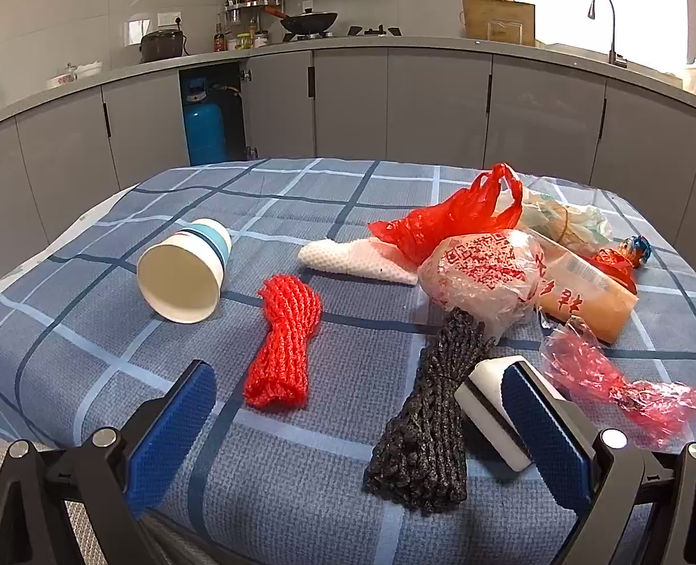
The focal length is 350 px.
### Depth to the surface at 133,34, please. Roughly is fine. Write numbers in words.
Fifty-four inches.

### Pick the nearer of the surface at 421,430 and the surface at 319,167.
The surface at 421,430.

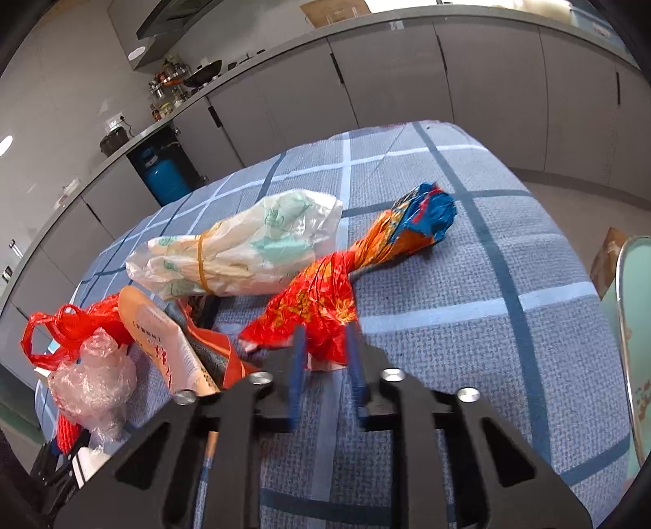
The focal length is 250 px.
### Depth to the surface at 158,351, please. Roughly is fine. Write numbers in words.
Six inches.

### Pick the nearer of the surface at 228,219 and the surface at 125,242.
The surface at 228,219.

